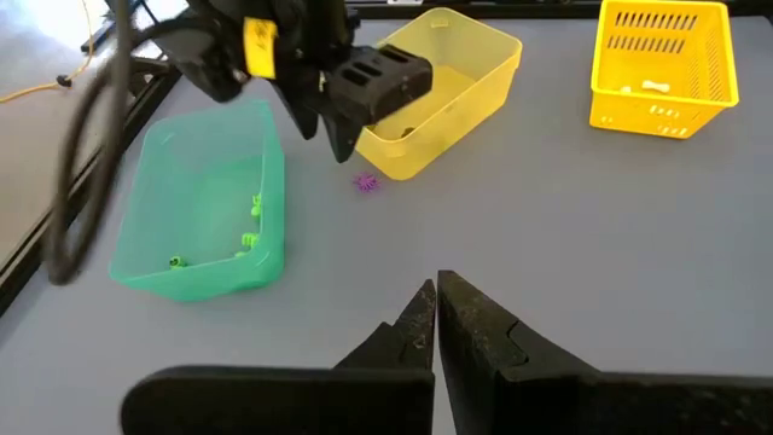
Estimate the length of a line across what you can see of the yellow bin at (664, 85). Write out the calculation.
Actual size ≈ 13.5 cm
Edges: (594, 65), (735, 72)
Apparent size = √((735 - 594)² + (72 - 65)²) = 141 px
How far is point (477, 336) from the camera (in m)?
0.068
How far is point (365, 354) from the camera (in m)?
0.061
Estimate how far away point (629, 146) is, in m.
0.385
